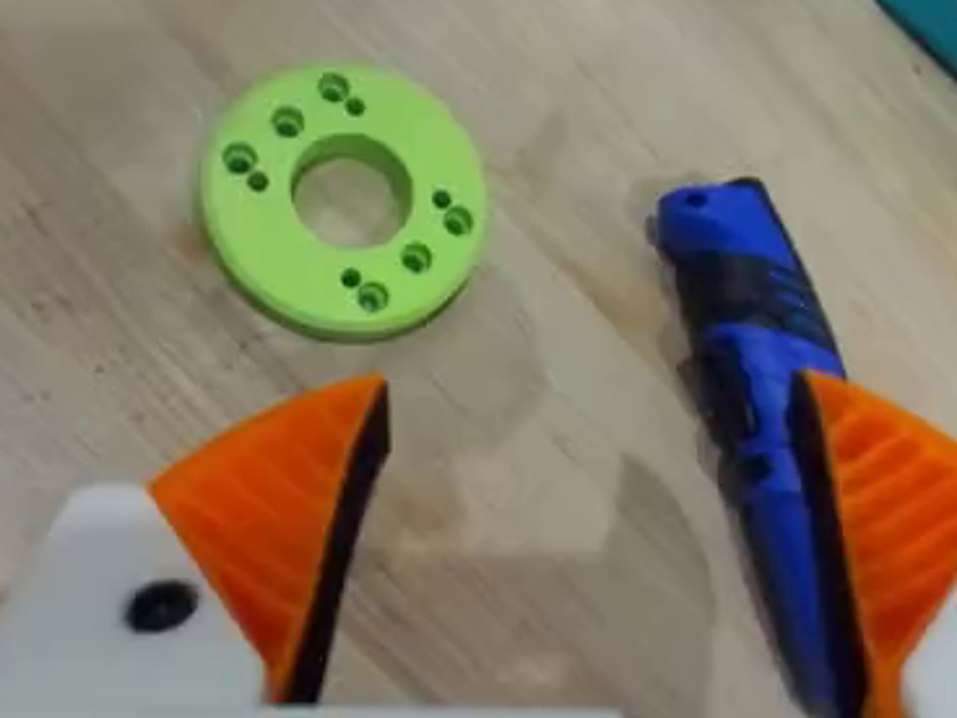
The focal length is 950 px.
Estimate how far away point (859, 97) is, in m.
0.40
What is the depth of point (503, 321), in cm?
32.9
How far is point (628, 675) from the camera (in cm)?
32.1
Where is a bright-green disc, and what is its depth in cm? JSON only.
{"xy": [328, 113], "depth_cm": 29.9}
